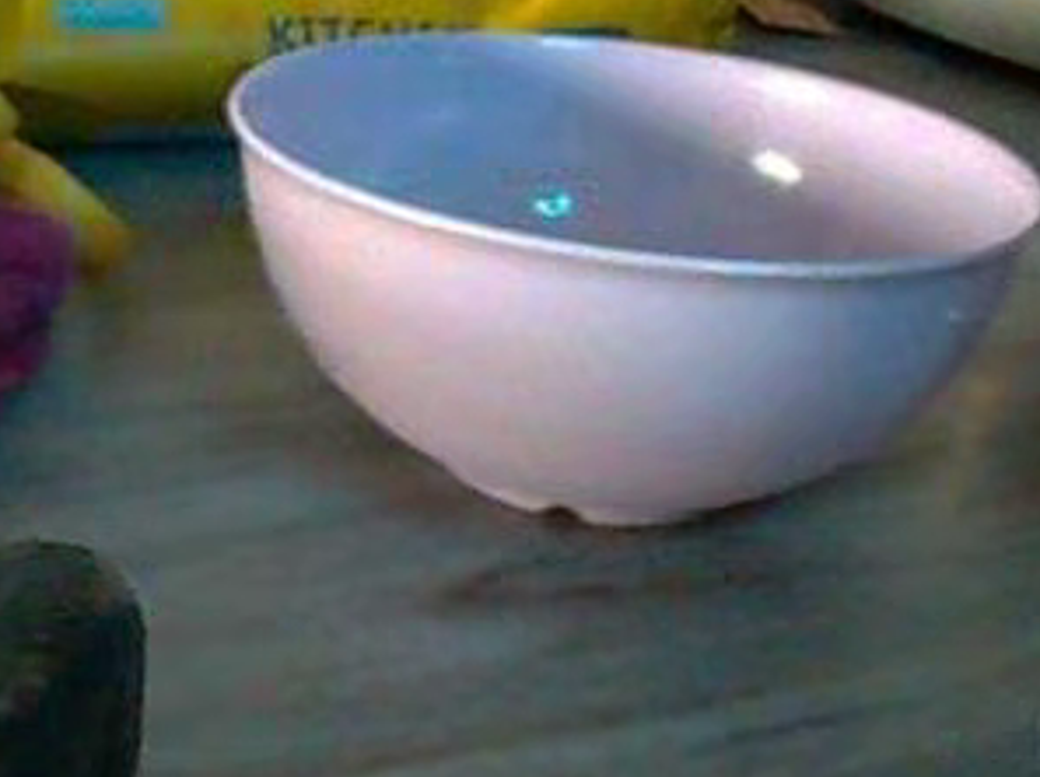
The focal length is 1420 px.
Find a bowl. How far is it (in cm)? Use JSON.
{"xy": [639, 281], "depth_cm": 18.7}
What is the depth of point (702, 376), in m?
0.202
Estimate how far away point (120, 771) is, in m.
0.095
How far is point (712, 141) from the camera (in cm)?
29.9
